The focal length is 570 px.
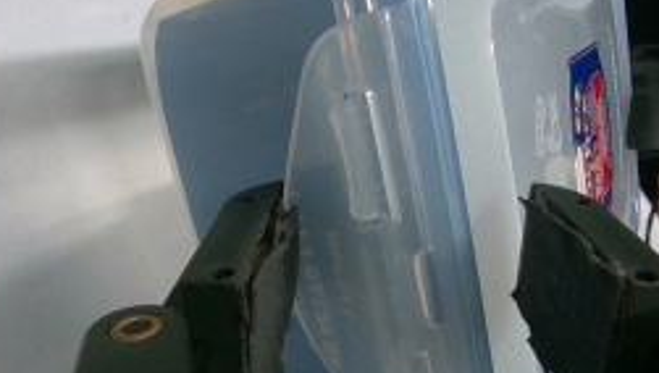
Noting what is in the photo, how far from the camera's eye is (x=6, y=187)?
13.5cm

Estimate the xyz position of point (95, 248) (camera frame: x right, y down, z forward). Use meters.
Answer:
(-0.057, 0.015, 0.142)

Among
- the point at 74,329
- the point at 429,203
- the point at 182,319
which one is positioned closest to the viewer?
the point at 182,319

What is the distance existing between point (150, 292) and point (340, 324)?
59 mm

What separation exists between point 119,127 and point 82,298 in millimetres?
53

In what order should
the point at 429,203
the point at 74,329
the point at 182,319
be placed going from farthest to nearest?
the point at 74,329
the point at 429,203
the point at 182,319

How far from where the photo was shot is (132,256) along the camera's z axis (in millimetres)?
146

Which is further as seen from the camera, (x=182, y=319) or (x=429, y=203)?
(x=429, y=203)

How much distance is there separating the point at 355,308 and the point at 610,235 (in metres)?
0.046

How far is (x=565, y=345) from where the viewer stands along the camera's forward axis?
0.085 m

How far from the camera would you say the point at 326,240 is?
0.103 meters

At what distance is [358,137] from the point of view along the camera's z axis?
0.093 metres

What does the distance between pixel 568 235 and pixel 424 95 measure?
0.099 ft

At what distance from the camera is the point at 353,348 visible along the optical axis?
0.109 meters

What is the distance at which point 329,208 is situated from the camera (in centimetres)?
10.1

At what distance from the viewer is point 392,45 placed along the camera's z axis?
0.285 feet

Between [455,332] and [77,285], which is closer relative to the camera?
[455,332]

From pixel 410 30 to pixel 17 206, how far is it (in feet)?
0.334

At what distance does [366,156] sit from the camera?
0.306 feet

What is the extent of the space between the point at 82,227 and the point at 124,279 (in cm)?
1.7

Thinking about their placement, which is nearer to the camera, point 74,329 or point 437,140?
point 437,140

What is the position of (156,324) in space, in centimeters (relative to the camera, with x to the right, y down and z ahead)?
(-2.1, 1.7, 6.9)

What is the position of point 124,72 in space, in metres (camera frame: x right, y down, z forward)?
(-0.062, -0.035, 0.177)
